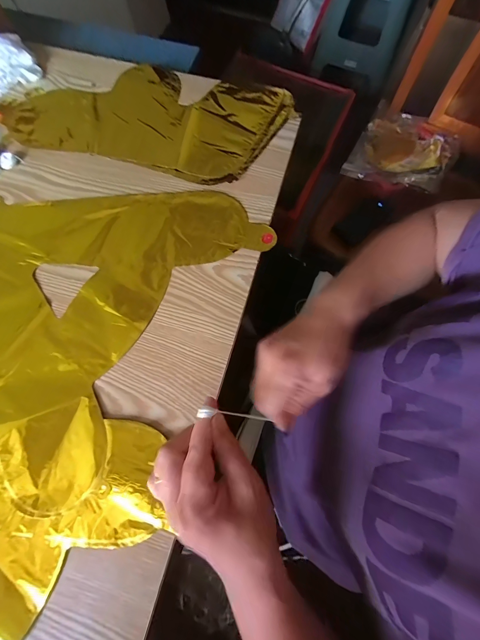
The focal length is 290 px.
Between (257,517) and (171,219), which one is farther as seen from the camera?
(171,219)

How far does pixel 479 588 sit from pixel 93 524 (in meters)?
0.297

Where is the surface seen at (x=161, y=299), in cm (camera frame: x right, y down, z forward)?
(-9.4, -2.6, 34.8)

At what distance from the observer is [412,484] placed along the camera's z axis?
8.40 inches

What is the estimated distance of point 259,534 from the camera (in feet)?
0.700

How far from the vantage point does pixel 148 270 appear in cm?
35.7

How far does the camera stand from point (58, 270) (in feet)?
1.182

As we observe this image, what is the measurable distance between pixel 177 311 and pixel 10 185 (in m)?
0.305

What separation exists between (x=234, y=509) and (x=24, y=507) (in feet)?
0.742

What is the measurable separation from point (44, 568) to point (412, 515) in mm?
318

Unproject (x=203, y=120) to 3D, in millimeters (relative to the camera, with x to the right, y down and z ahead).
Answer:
(-55, -301, 422)

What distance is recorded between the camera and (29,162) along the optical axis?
16.05 inches

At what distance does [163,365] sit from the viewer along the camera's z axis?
329mm

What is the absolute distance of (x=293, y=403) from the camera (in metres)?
0.249

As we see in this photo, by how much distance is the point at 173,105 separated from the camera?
1.413 ft

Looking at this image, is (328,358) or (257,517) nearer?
(257,517)

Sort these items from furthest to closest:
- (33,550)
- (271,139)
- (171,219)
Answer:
(271,139), (171,219), (33,550)

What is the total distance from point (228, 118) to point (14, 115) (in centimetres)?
33.4

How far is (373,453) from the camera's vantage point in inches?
9.73

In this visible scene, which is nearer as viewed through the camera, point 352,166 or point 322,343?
point 322,343

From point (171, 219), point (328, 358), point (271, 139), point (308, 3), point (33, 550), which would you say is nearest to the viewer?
point (328, 358)

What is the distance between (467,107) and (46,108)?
3.661 ft

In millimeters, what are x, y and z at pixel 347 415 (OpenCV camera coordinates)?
(108, 95, 299)
